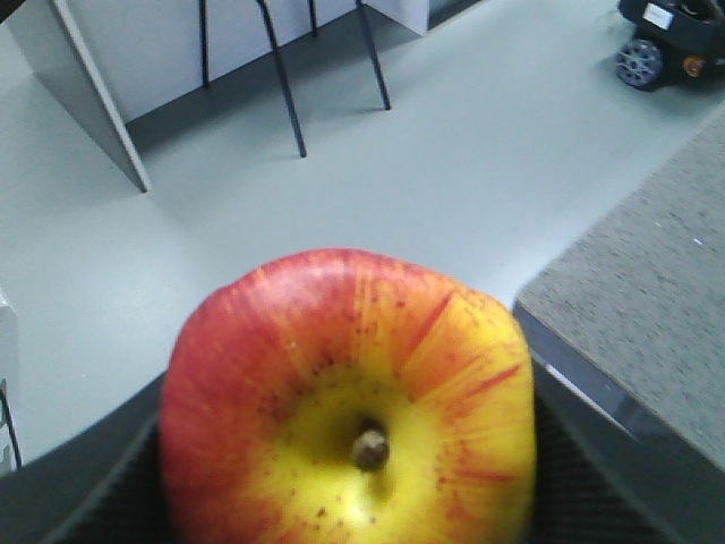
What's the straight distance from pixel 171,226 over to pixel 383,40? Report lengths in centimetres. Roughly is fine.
108 centimetres
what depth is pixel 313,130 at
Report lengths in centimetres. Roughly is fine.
180 centimetres
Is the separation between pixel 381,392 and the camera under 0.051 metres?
Nope
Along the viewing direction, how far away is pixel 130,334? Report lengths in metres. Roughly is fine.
1.37 metres
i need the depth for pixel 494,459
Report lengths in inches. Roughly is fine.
3 inches
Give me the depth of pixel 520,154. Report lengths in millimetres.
1720 millimetres
